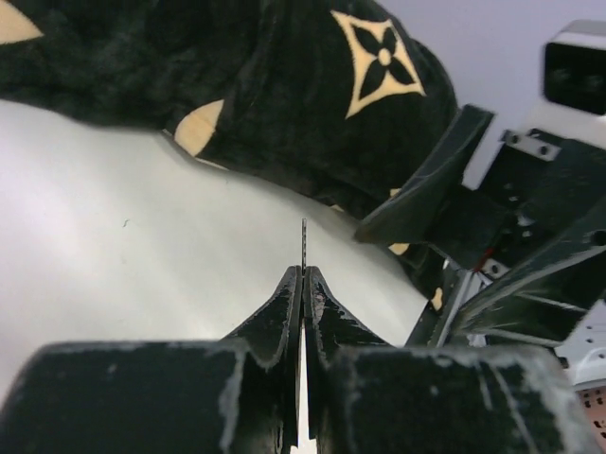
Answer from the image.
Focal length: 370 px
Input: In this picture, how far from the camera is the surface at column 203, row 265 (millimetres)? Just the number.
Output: 366
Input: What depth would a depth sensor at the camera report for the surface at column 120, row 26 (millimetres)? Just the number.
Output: 315
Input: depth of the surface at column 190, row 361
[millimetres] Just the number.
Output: 33
